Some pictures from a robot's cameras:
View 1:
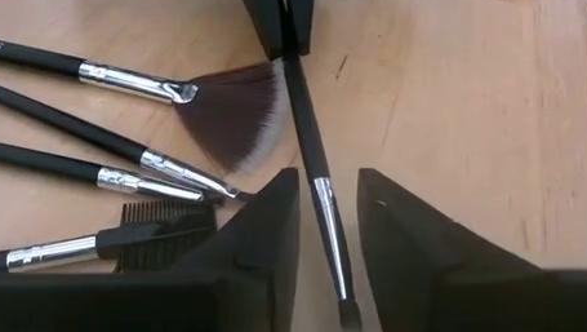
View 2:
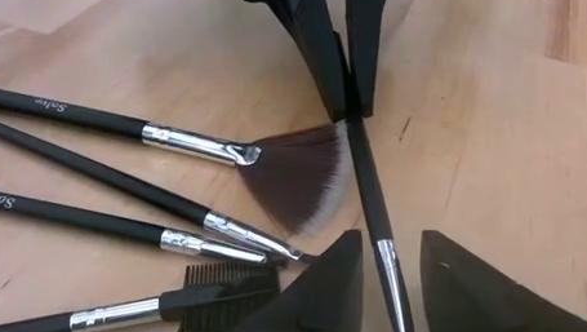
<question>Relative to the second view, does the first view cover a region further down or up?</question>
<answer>Down.</answer>
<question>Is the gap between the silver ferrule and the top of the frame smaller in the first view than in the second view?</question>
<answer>Yes.</answer>
